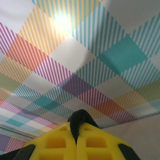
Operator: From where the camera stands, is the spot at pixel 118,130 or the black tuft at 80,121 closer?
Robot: The black tuft at 80,121 is closer.
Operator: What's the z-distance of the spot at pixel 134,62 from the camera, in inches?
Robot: I'd estimate 13.1 inches.
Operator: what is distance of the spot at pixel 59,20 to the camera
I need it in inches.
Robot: Its depth is about 10.5 inches.
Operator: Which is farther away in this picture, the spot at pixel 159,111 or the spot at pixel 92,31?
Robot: Looks like the spot at pixel 159,111.
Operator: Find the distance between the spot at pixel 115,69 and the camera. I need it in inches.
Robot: About 14.0 inches from the camera.
